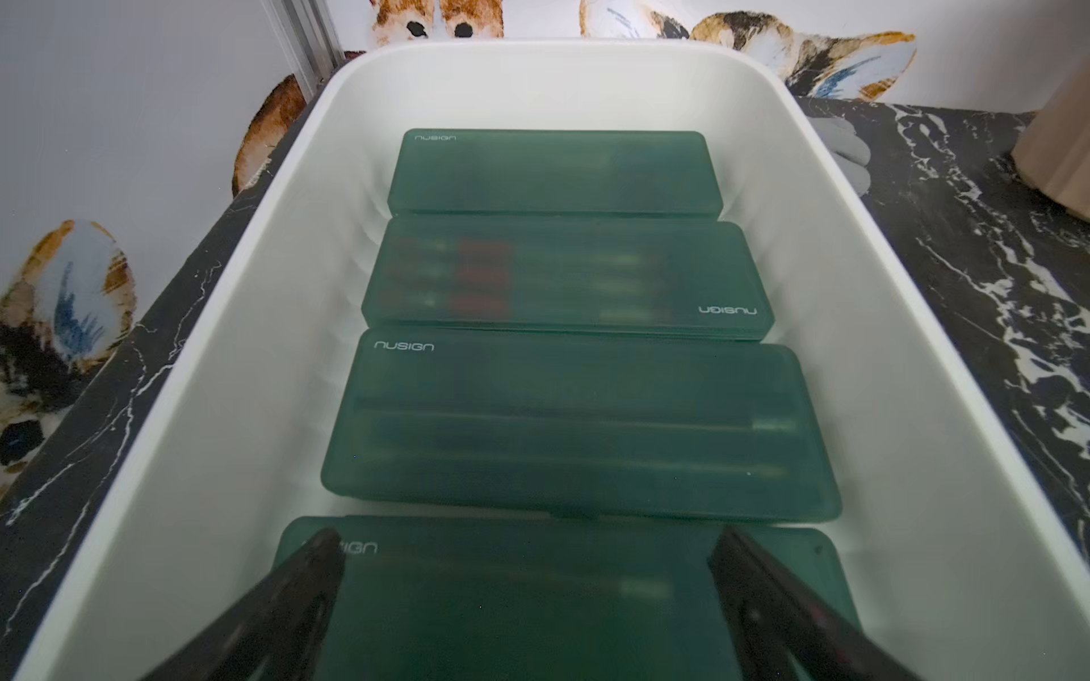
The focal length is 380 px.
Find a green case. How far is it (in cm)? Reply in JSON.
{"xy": [463, 171], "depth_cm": 22.7}
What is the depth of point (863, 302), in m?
0.145
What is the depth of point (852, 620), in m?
0.124
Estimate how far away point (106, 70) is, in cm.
24.0
